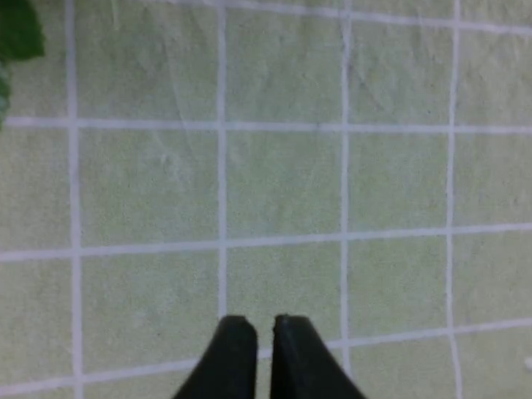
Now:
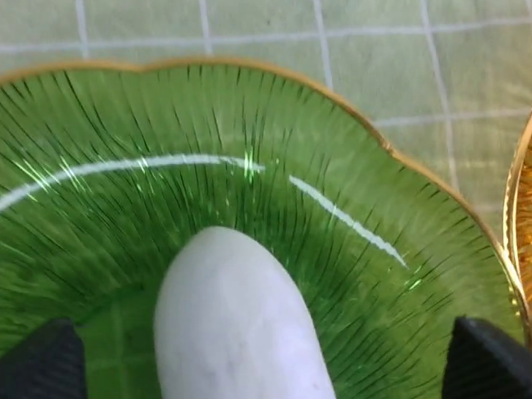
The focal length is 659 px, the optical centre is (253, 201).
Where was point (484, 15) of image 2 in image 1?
out of view
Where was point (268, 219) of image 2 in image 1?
out of view
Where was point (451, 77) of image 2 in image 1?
out of view
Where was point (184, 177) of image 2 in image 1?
out of view
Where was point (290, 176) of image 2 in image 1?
out of view
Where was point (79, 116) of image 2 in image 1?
out of view
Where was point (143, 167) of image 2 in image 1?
out of view
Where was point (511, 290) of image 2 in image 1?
out of view
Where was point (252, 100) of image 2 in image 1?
out of view
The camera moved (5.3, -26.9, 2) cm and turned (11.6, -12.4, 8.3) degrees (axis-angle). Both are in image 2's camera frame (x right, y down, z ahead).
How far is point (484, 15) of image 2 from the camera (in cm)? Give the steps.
In image 1: out of view, so can't triangulate
Depth by eye ≈ 29.0 cm
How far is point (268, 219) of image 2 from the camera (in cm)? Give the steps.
In image 1: out of view, so can't triangulate
Depth by eye ≈ 24.4 cm
